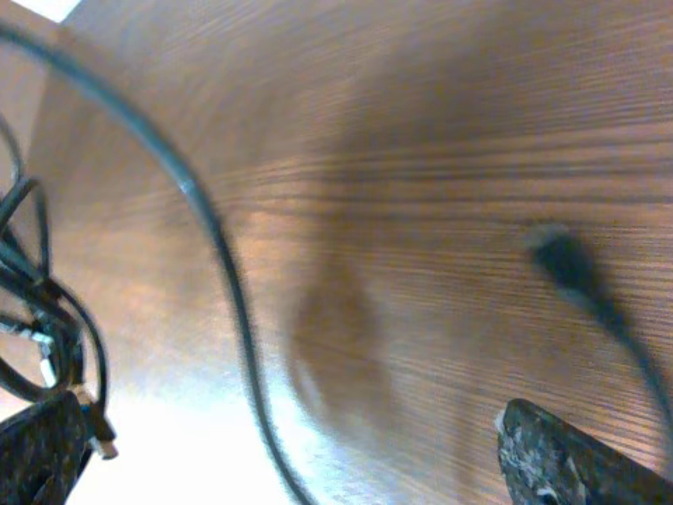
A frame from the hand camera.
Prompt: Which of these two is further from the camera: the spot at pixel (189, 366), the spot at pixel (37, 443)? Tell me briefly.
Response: the spot at pixel (189, 366)

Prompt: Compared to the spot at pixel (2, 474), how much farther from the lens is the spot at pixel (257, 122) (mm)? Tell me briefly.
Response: Approximately 255 mm.

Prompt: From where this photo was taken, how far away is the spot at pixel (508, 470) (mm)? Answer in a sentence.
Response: Its depth is about 95 mm.

